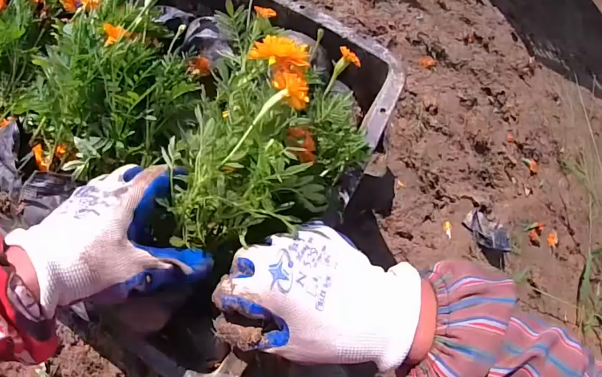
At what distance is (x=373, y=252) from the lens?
602mm

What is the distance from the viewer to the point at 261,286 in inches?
9.31

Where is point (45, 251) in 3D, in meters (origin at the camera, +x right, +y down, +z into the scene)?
(-0.136, 0.032, 0.185)

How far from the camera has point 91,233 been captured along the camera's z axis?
0.206 m

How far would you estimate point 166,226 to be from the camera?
260 mm

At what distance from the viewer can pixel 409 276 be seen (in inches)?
9.82

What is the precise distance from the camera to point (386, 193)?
627 mm

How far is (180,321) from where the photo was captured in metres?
0.301

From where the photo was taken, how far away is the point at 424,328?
0.765ft

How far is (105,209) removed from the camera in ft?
0.730
